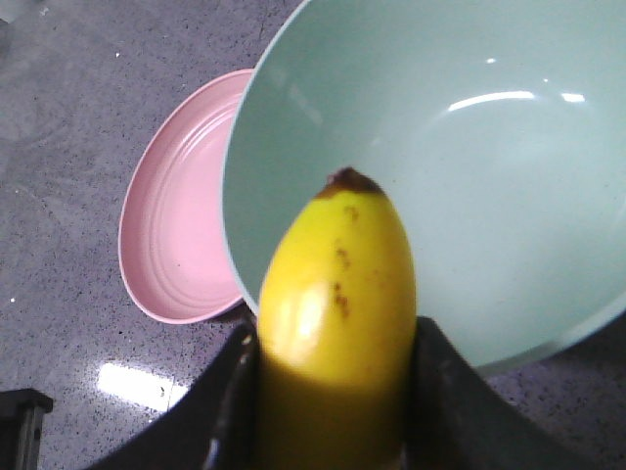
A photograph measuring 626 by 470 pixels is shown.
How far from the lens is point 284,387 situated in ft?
0.310

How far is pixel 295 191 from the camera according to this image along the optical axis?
266mm

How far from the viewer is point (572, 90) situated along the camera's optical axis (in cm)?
22.5

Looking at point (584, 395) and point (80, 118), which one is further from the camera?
point (80, 118)

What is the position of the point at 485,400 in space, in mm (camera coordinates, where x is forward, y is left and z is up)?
(77, -27, -28)

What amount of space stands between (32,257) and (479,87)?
1.702 feet

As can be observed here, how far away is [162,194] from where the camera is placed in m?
0.423

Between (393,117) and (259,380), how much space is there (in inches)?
8.17

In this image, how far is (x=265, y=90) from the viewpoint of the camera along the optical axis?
0.840 feet

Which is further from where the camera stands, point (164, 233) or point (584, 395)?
point (164, 233)

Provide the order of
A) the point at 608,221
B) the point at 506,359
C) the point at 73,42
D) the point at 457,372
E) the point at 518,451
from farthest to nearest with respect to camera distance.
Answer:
the point at 73,42
the point at 608,221
the point at 506,359
the point at 457,372
the point at 518,451

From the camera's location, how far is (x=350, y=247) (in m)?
0.096

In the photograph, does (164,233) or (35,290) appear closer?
(164,233)

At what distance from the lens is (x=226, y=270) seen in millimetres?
349

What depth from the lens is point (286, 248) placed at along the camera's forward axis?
10.4cm

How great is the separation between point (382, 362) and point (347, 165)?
198 millimetres

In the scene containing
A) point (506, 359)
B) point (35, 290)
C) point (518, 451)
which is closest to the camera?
point (518, 451)

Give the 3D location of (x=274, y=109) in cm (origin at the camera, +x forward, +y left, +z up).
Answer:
(26.1, 2.3, 6.3)

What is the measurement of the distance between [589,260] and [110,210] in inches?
17.08

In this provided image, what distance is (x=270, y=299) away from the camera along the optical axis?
0.333ft

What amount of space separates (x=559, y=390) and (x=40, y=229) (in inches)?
22.12

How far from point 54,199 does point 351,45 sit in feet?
1.514

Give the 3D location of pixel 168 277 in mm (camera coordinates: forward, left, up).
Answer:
(381, 118, -42)
